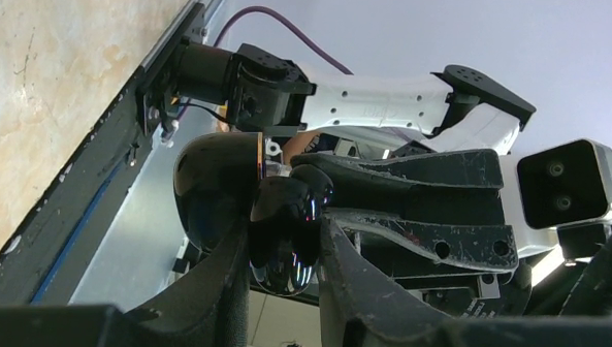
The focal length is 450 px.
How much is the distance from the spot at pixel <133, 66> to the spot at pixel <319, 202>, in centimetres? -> It's about 31.4 centimetres.
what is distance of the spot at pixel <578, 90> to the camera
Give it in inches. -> 31.3 inches from the camera.
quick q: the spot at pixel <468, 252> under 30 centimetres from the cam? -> yes
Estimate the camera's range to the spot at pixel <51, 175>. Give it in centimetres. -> Roughly 29.2 centimetres from the viewpoint.
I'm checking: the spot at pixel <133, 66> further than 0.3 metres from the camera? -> yes
